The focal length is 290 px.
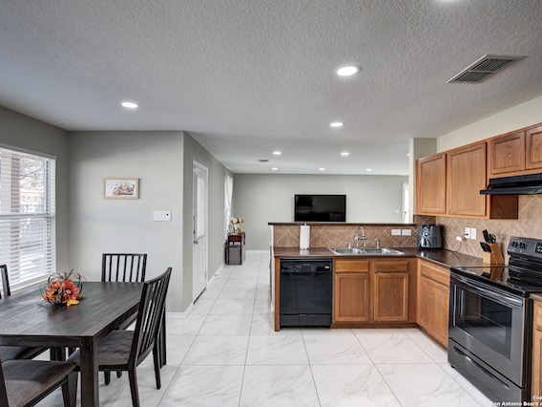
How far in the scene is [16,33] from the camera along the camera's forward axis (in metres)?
1.55

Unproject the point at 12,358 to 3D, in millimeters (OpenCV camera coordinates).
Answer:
(-1723, 1035, 1899)

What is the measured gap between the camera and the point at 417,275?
330cm

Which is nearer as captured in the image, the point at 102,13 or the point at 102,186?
the point at 102,13

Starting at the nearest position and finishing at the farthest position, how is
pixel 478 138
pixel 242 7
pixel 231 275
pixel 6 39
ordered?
pixel 242 7
pixel 6 39
pixel 478 138
pixel 231 275

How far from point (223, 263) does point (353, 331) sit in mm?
4073

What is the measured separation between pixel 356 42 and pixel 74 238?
3832 mm

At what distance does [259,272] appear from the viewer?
6.13 meters

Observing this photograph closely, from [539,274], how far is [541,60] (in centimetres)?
157

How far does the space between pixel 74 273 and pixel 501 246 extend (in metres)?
4.80

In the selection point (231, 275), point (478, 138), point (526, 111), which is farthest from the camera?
point (231, 275)

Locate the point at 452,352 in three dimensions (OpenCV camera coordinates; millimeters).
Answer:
(1606, 1313, 2558)

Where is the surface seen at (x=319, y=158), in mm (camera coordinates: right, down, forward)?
(946, -891, 5667)

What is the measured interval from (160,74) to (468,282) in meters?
2.90

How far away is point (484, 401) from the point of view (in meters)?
2.14

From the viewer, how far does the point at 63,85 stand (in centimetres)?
223

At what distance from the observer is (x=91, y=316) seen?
6.13 feet

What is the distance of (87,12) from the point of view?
4.54ft

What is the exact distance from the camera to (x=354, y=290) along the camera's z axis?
3324 millimetres

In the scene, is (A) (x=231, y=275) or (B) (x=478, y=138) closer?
(B) (x=478, y=138)

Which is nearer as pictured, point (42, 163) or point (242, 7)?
point (242, 7)

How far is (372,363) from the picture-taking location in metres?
2.64

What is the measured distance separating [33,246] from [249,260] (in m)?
4.90
